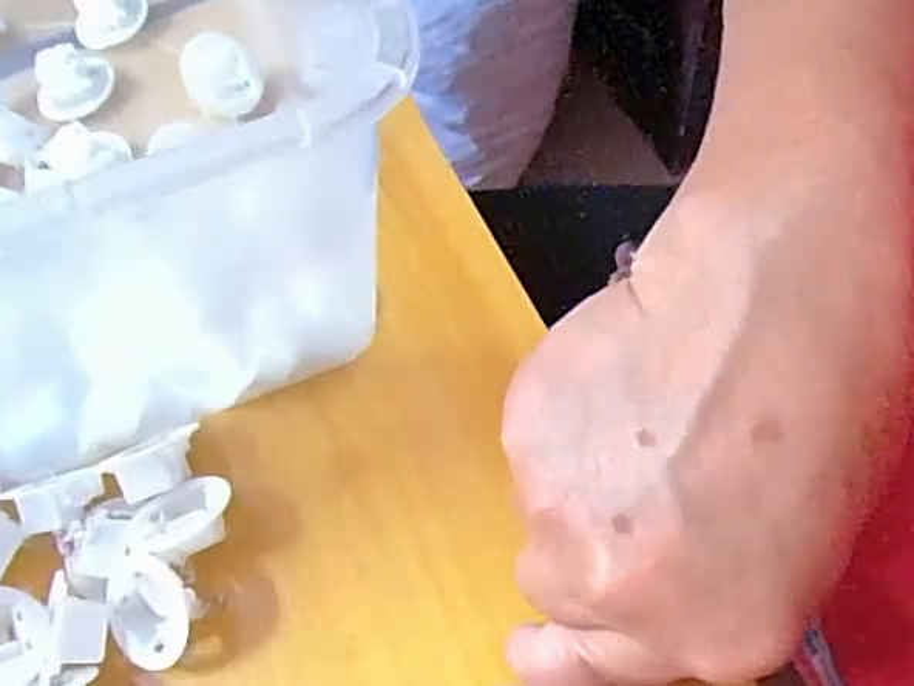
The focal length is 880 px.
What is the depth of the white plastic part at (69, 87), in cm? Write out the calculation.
Edges: (34, 75), (115, 75)
Real size ≈ 3.3 cm
Size in the image = 115 - 34 = 81 px
Distance = focal length * real size / size in the image = 880 * 3.3 / 81 = 35.9 cm
